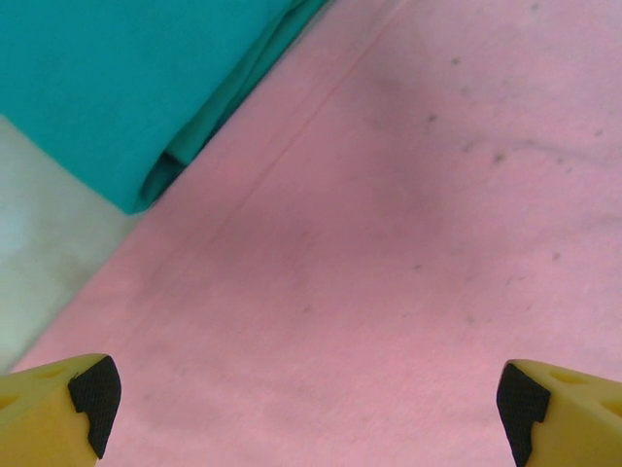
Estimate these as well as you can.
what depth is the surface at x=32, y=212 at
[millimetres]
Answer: It's roughly 132 millimetres from the lens.
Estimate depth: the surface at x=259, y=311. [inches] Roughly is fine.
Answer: It's 6 inches away.
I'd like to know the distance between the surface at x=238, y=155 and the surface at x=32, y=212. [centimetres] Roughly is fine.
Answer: Estimated: 7 centimetres.
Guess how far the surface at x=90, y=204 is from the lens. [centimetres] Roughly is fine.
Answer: I'd say 14 centimetres.
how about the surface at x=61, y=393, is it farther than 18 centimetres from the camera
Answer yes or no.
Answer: no
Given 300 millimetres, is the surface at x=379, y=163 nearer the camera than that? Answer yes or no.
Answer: yes
